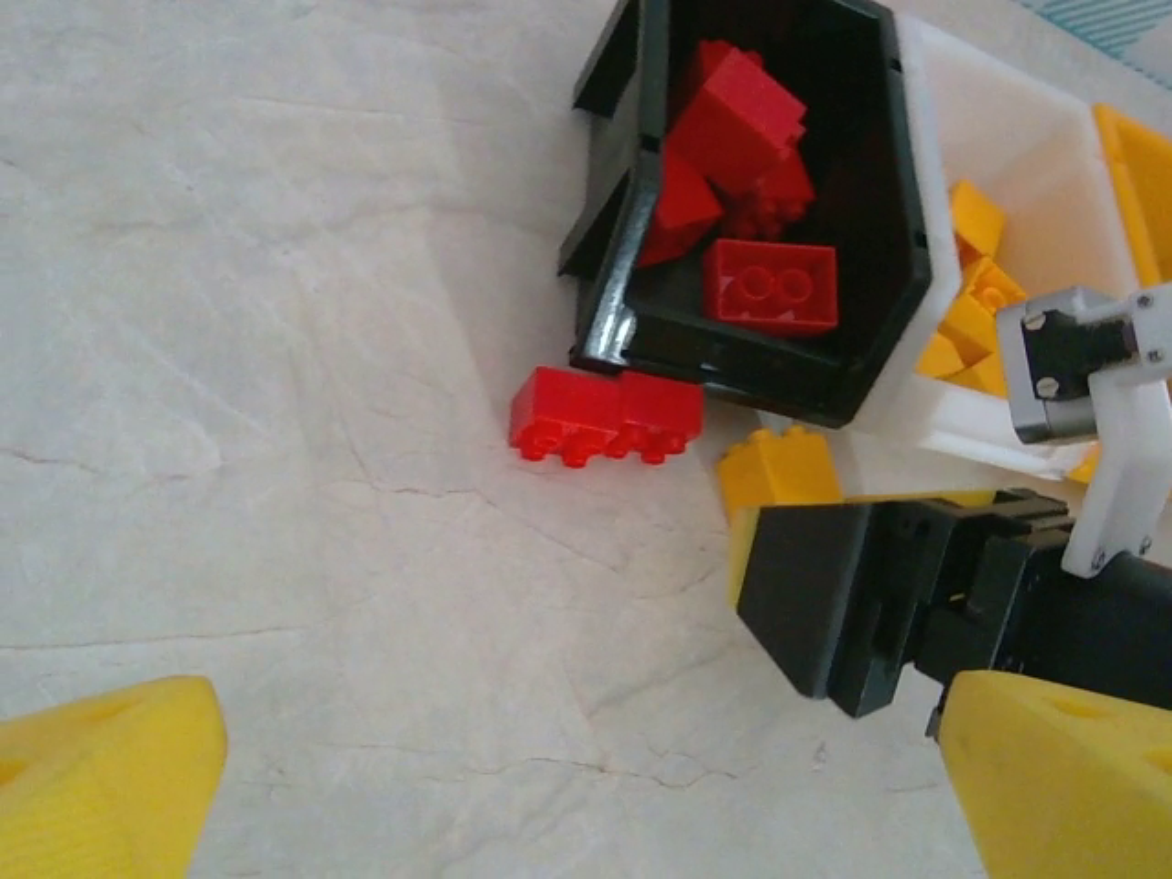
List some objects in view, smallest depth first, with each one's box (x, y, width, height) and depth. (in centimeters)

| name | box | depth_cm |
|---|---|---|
| red toy brick | [509, 366, 112, 103] | 24.3 |
| red toy brick | [606, 370, 97, 95] | 25.4 |
| red toy brick | [667, 49, 139, 147] | 27.4 |
| red toy brick | [705, 238, 134, 99] | 27.6 |
| red toy brick | [637, 150, 86, 117] | 28.9 |
| red toy brick | [670, 40, 94, 79] | 31.2 |
| red toy brick | [722, 150, 93, 92] | 31.4 |
| yellow toy brick | [917, 333, 48, 46] | 31.4 |
| black plastic bin | [560, 0, 370, 427] | 31.9 |
| white plastic bin | [852, 16, 285, 464] | 35.6 |
| yellow toy brick | [950, 179, 57, 87] | 36.1 |
| yellow plastic bin | [1093, 104, 79, 184] | 36.1 |

